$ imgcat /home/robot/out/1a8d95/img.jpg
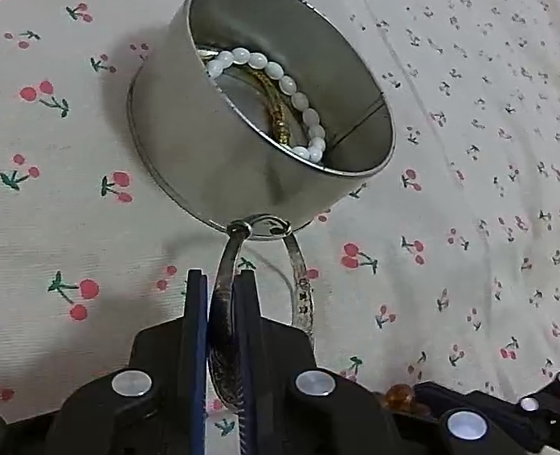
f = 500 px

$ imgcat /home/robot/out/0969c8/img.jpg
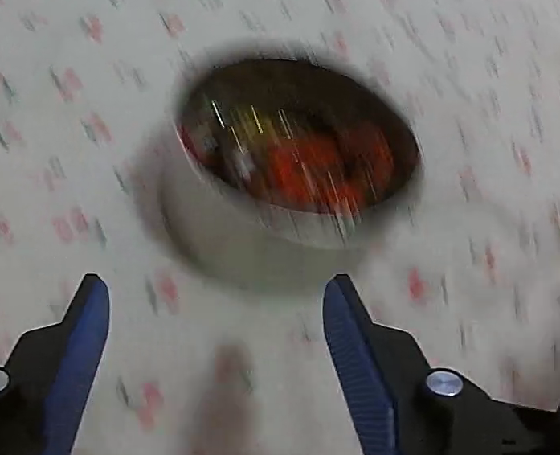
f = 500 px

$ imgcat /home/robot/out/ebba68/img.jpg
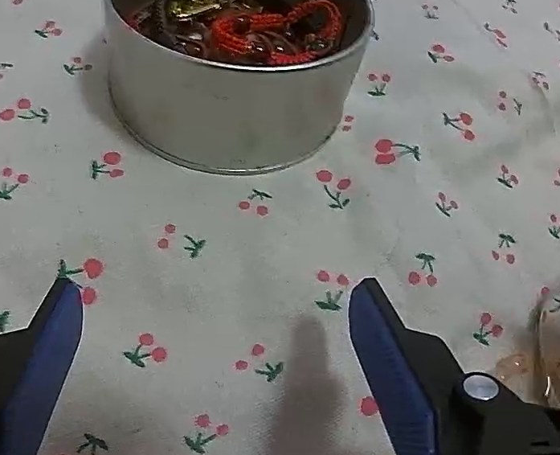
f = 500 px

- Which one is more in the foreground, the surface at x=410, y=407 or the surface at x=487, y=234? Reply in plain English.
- The surface at x=410, y=407, it seems.
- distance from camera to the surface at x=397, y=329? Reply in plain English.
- 4.0 inches, roughly.
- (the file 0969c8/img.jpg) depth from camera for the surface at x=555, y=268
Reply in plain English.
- I'd say 8.6 inches.
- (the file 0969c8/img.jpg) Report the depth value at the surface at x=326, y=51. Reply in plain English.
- Roughly 10.7 inches.
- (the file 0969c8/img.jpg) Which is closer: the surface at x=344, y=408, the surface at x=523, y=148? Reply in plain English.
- The surface at x=344, y=408 is nearer.
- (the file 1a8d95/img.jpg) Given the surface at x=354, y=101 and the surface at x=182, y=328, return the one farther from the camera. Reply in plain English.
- The surface at x=354, y=101 is deeper.
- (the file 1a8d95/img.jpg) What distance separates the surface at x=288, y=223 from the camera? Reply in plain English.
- Around 7.4 inches.
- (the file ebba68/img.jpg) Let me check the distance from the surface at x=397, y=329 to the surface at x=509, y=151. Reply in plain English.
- Roughly 5.0 inches in a straight line.
